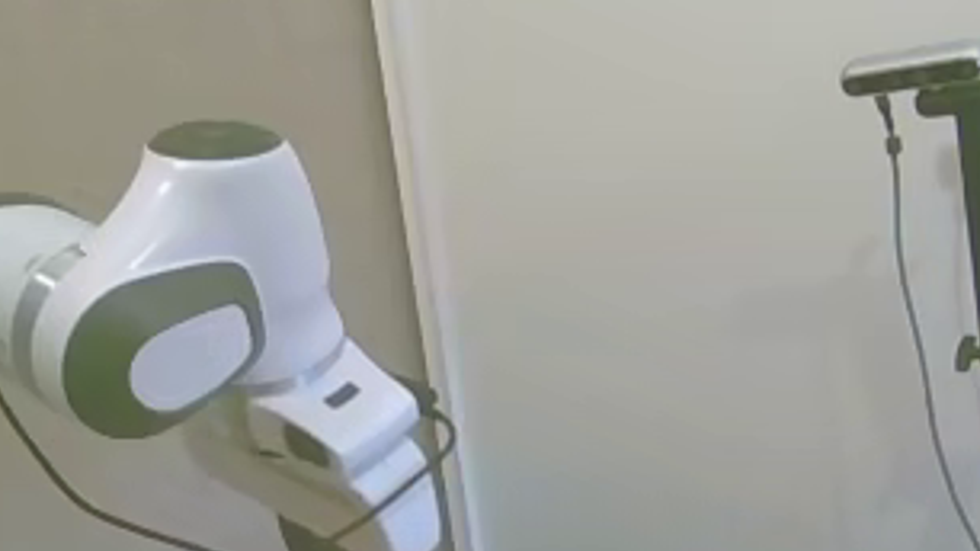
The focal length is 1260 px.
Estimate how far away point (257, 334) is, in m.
0.649
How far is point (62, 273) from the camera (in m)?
0.610
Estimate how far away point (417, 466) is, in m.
0.719
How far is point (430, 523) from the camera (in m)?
0.736
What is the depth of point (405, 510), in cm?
71.6
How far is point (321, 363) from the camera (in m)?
0.704
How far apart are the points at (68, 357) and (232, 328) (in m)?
0.080
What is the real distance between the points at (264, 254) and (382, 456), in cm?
13.3
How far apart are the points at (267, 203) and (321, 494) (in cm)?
18.7
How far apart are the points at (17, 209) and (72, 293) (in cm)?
10.3
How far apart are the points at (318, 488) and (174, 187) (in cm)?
20.5
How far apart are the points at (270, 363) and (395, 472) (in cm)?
9.2
